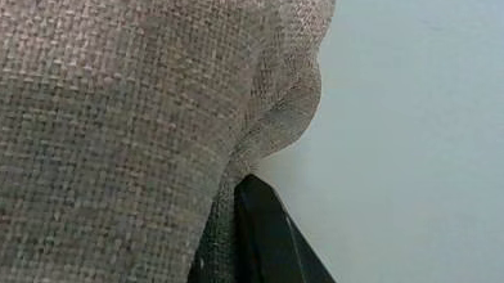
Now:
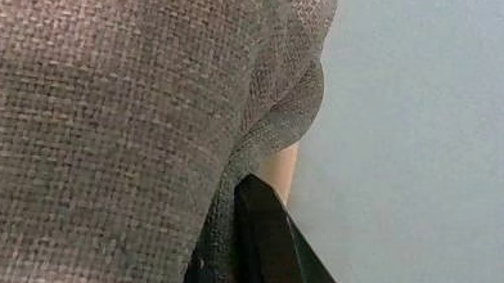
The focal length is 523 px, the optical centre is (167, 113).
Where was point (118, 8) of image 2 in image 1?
moved
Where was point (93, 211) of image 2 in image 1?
moved
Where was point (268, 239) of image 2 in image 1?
on the gripper
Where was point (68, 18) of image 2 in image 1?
moved
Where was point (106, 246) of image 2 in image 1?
moved
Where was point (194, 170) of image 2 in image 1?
moved
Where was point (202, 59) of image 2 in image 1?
moved
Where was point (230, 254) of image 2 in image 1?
on the gripper
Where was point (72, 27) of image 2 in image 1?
moved
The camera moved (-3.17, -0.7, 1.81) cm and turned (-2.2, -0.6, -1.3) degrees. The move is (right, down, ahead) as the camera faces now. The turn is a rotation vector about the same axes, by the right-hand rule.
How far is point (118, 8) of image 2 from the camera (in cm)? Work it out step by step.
Same point in image 1: it moved, so can't triangulate
Depth ≈ 6.3 cm
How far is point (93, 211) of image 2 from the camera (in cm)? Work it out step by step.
Same point in image 1: it moved, so can't triangulate
Depth ≈ 6.0 cm
